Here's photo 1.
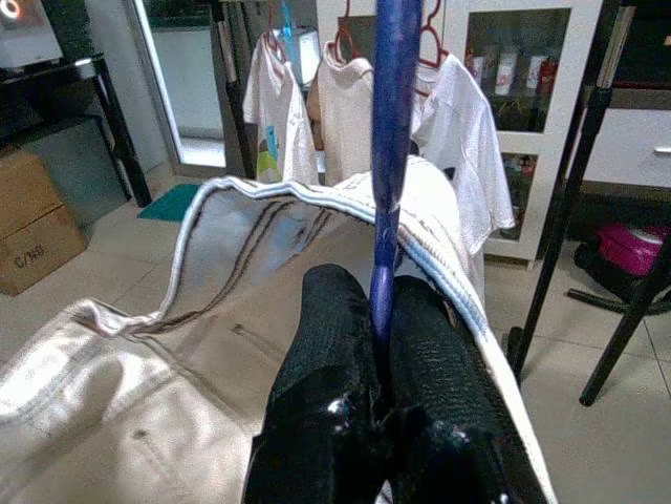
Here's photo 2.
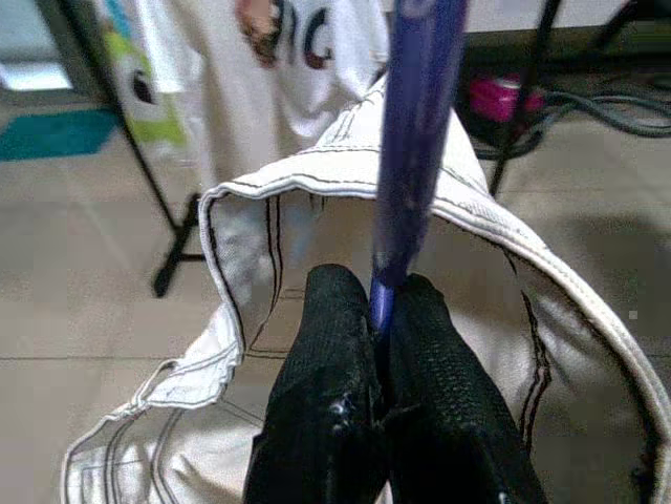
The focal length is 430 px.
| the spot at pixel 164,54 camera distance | 638 mm |
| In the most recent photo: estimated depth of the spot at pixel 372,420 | 60 mm |
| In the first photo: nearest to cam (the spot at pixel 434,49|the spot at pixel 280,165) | the spot at pixel 434,49 |
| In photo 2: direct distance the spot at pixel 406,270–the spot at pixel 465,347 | 18 mm |
